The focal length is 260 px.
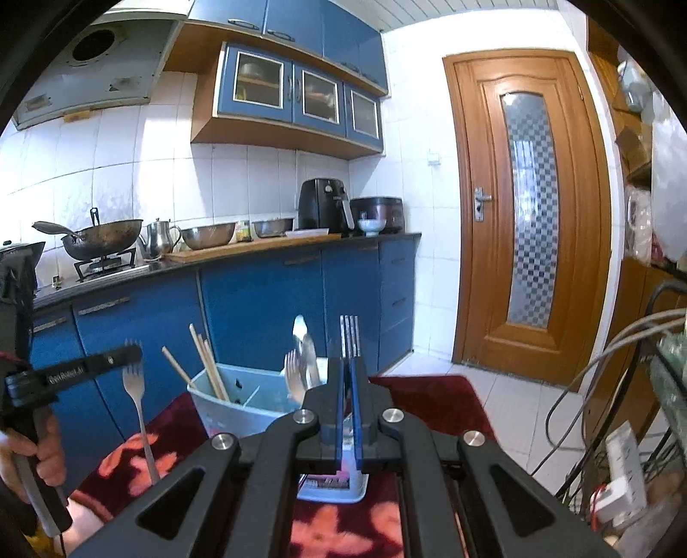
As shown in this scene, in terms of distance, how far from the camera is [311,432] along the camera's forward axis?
75 mm

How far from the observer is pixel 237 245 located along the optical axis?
0.745 meters

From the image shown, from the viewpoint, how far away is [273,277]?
2.743 feet

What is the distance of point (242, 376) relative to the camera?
0.282m

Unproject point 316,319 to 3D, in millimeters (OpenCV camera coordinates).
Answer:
(-108, 82, 1017)

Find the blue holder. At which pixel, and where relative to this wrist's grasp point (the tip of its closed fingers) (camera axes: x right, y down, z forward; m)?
[240,412], offset (-0.097, 0.069, 0.084)

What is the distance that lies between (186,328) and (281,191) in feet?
3.279

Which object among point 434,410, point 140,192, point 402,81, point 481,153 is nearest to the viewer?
point 434,410

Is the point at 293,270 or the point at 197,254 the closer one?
the point at 197,254

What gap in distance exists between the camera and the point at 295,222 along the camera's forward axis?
57.61 inches

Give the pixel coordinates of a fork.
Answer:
(138, 412)

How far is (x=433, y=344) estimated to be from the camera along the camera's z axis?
5.357ft

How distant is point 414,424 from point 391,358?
4.961 feet

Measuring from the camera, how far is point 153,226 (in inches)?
31.98

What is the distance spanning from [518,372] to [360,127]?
5.572ft

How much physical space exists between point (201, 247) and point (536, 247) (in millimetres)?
1498

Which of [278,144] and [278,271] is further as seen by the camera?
[278,144]

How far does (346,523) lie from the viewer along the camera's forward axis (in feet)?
0.681

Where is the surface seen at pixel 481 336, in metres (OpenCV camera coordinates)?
(0.805, 0.225, 1.394)
